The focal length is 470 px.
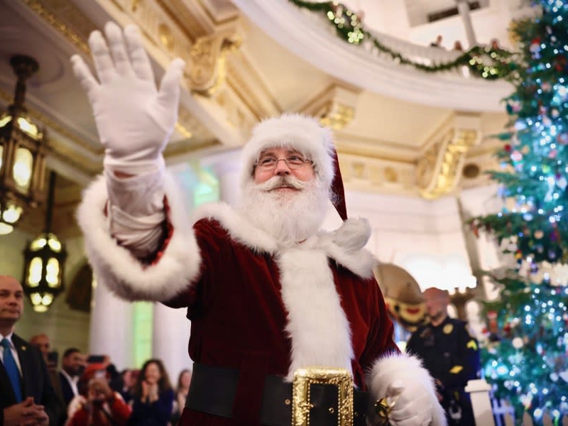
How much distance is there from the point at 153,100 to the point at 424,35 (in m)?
11.3

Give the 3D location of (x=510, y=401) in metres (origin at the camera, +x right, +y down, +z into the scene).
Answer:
(1.87, 1.56, 3.88)

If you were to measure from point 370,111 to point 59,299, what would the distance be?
301 inches

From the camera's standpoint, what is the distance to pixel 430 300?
421cm

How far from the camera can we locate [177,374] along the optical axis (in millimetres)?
6363

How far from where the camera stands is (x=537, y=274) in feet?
14.6

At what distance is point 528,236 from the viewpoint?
3982 mm

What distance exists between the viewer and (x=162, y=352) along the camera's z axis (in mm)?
6573

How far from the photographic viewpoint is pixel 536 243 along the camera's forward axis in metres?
3.95

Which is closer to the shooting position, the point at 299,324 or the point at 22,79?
the point at 299,324

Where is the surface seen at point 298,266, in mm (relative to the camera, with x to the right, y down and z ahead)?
(51, 188, 1655)

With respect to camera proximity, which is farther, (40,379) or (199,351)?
(40,379)

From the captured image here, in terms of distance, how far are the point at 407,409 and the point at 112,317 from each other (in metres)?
6.35

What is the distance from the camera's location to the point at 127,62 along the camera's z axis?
3.71 feet

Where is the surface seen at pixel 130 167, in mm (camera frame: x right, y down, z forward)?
(-361, -108, 1119)

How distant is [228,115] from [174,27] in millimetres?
1360

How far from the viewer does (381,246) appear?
914cm

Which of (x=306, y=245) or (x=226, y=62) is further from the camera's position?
(x=226, y=62)

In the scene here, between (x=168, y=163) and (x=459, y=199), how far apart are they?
580 cm

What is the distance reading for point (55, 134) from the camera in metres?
6.62

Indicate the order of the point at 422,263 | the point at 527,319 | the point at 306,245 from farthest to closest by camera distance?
1. the point at 422,263
2. the point at 527,319
3. the point at 306,245

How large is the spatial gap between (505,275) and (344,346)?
3.17 metres

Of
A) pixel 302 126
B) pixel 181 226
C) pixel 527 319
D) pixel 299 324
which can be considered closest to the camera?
pixel 181 226
